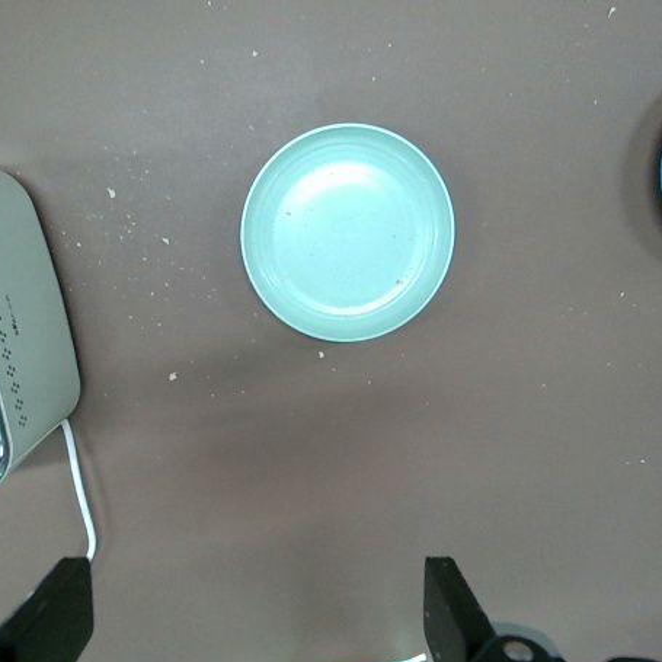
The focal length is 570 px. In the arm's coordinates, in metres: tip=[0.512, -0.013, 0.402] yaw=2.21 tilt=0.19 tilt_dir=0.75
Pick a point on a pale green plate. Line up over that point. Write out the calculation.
Pale green plate: pixel (348, 233)
Going straight down, the gripper lands at: (275, 310)
Error right in the picture ≈ 0.072 m
Error up in the picture ≈ 0.070 m
Picture right, in the arm's axes = (cos(yaw), sin(yaw)) = (cos(2.21), sin(2.21)) = (-0.597, 0.803)
Picture up, in the arm's axes = (-sin(yaw), cos(yaw)) = (-0.803, -0.597)
Move = error right × picture right + error up × picture up = 0.072 × (-0.597, 0.803) + 0.070 × (-0.803, -0.597) = (-0.099, 0.016) m
Target = tip + move = (0.512, -0.013) + (-0.099, 0.016) = (0.413, 0.003) m
Distance to move = √((-0.099)² + 0.016²) = 0.100 m
Lined up before the move (within 0.02 m)? 0.100 ≥ 0.02, so no
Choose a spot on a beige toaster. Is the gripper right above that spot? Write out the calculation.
Beige toaster: pixel (6, 291)
Going straight down, the gripper lands at: (275, 310)
Error right in the picture ≈ -0.205 m
Error up in the picture ≈ 0.040 m
Picture right, in the arm's axes = (cos(yaw), sin(yaw)) = (cos(2.21), sin(2.21)) = (-0.597, 0.803)
Picture up, in the arm's axes = (-sin(yaw), cos(yaw)) = (-0.803, -0.597)
Move = error right × picture right + error up × picture up = -0.205 × (-0.597, 0.803) + 0.040 × (-0.803, -0.597) = (0.090, -0.188) m
Target = tip + move = (0.512, -0.013) + (0.090, -0.188) = (0.602, -0.201) m
Distance to move = √(0.090² + (-0.188)²) = 0.208 m
Lined up (within 0.02 m)? 0.208 ≥ 0.02, so no
